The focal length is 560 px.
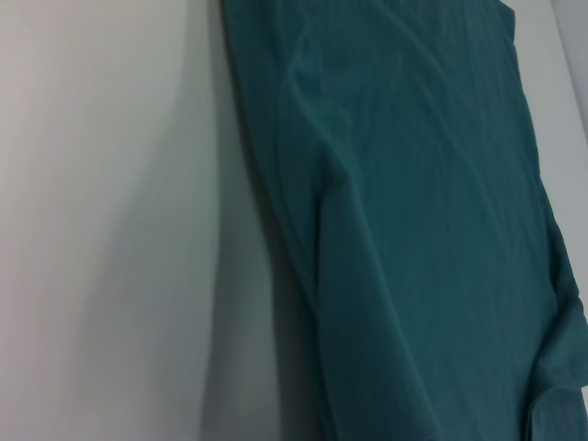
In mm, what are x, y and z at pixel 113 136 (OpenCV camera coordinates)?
(-65, -33, 211)

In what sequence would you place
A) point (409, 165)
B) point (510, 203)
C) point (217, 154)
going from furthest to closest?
point (510, 203), point (409, 165), point (217, 154)

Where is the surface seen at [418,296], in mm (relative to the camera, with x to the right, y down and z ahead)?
(81, 45, 346)

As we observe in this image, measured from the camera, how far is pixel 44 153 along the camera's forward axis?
0.19m

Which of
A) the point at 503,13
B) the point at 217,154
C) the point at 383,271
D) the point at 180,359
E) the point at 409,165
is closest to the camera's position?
the point at 180,359

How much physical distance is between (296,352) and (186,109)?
11.9 cm

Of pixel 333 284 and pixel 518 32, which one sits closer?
pixel 333 284

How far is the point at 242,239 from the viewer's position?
0.25 meters

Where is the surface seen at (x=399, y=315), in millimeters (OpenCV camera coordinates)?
(64, 53, 321)

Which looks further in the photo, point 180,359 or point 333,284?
point 333,284

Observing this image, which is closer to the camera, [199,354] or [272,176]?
[199,354]

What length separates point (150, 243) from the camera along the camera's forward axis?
0.21 m

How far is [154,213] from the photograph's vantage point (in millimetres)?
215

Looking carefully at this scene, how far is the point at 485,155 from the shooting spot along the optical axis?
1.697 feet

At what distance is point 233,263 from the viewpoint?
0.787 feet

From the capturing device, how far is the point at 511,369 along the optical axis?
0.42 metres

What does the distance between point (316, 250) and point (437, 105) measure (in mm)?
247

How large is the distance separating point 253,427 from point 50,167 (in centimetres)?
12.3

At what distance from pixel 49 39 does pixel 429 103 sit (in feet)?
1.06

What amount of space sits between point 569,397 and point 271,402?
0.35m

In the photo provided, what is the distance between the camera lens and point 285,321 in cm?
25.4

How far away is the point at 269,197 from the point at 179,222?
5.9cm

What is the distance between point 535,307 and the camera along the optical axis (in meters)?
0.50
